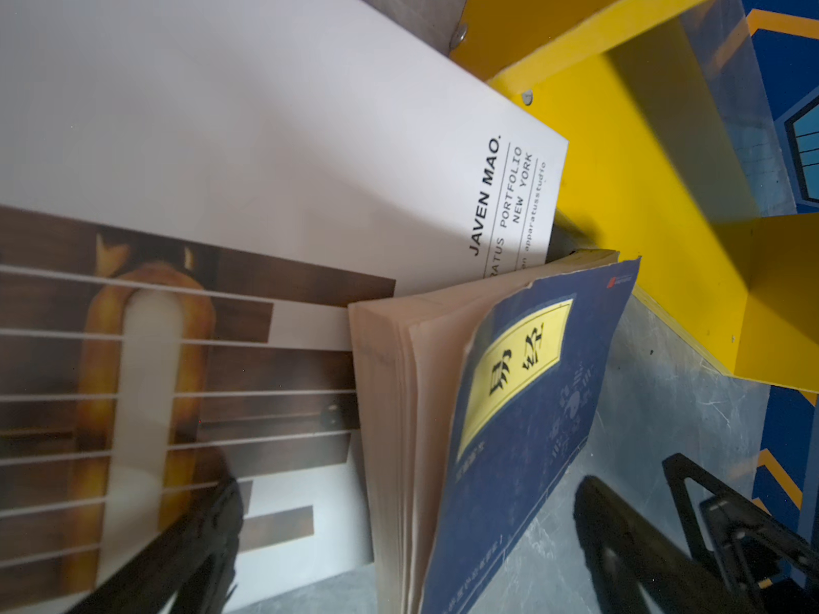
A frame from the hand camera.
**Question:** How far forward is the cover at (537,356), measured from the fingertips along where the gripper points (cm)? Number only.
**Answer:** 6.0

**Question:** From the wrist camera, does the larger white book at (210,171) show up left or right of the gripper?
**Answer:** left

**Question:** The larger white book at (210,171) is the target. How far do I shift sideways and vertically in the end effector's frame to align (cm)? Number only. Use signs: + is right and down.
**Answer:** -4.8, -7.6

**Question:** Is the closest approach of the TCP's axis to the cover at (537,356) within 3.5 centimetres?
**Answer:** nope

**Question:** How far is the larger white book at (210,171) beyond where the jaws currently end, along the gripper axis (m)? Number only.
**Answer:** 0.029

